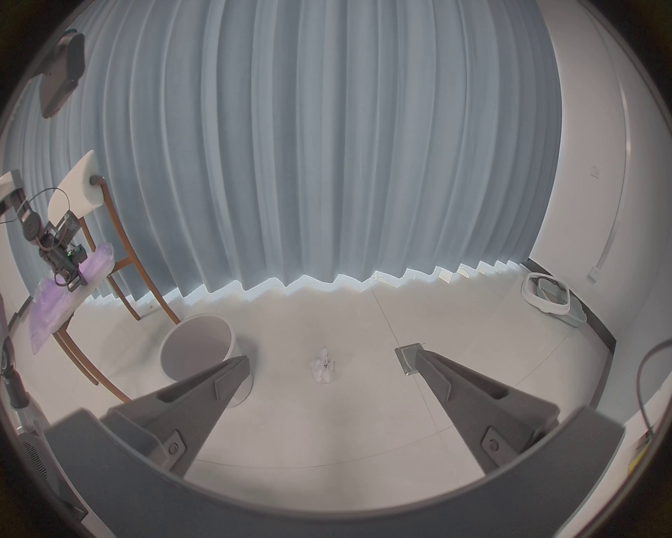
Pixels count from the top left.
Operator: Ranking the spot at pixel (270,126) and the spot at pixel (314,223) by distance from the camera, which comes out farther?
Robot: the spot at pixel (314,223)
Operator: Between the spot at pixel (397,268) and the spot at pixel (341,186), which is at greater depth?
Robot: the spot at pixel (397,268)
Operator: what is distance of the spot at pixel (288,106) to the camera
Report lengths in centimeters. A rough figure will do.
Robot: 51cm
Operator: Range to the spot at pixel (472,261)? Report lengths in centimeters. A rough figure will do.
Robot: 102cm
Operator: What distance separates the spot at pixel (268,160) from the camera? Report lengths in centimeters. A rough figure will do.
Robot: 59cm
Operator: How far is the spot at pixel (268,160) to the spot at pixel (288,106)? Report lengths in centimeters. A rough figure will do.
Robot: 22cm
